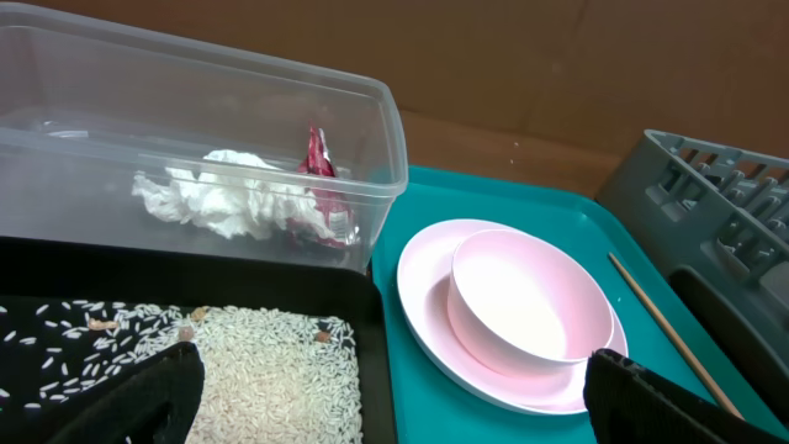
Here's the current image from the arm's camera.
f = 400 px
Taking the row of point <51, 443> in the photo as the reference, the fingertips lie above it.
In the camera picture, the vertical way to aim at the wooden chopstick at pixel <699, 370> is down.
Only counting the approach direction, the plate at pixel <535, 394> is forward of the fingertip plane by 12.3 cm.
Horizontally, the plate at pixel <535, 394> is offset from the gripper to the right.
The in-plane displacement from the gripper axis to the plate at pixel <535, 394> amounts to 9.6 cm right and 15.2 cm down.
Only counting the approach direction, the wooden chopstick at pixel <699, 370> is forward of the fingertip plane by 17.2 cm.
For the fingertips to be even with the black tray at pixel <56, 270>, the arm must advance 12.7 cm.
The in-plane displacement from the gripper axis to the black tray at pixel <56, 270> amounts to 20.1 cm left and 5.6 cm down.
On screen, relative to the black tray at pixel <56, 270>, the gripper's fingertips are lower.
